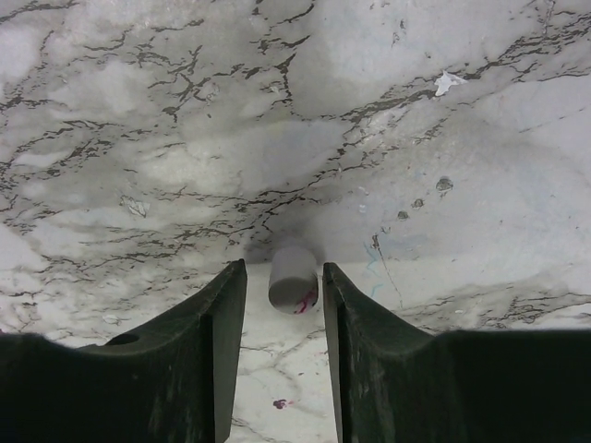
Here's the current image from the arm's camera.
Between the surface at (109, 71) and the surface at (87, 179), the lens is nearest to the surface at (109, 71).
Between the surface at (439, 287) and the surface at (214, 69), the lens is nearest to the surface at (214, 69).
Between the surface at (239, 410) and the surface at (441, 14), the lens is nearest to the surface at (441, 14).
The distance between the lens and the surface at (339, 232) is 150 mm.
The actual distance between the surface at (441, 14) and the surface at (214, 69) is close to 73 mm.
